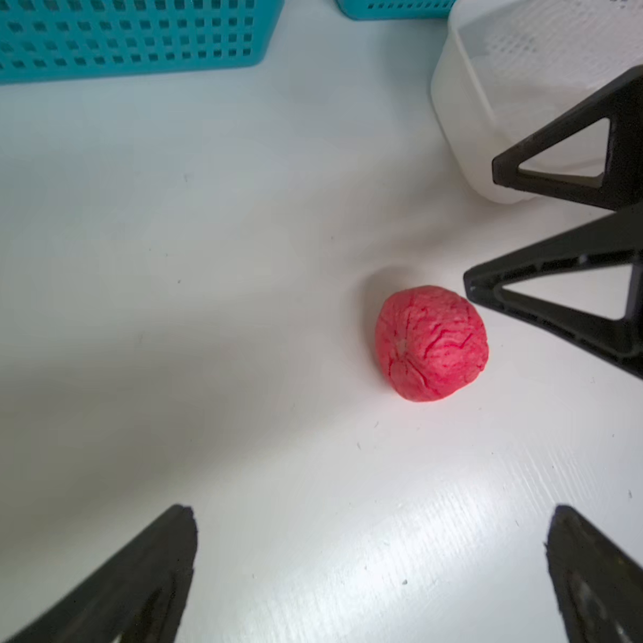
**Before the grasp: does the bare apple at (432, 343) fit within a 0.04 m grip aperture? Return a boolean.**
False

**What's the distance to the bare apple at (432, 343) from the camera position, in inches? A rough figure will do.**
I'd say 9 in.

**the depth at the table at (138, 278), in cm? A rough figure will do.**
It's 22 cm away.

